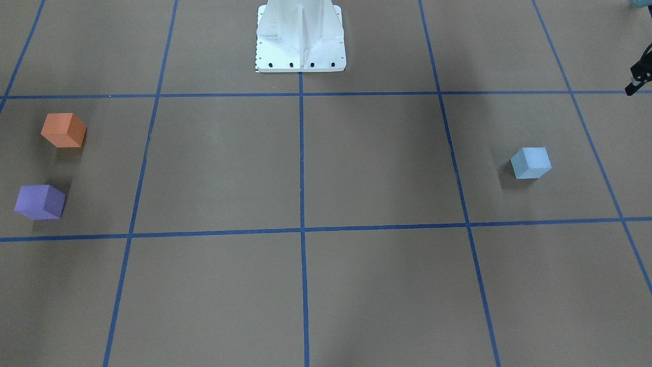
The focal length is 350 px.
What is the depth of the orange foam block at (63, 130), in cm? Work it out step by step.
Edge pixels: (63, 113), (63, 147)
Real size ≈ 8.5 cm
Size in pixels = 147 - 113 = 34 px
Depth = focal length · real size / size in pixels = 350 · 8.5 / 34 = 87.5 cm
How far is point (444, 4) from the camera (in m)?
1.182
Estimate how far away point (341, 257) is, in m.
0.811
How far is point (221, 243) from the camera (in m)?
0.810
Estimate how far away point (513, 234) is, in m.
0.851
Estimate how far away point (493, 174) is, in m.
0.920
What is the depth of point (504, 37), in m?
1.125
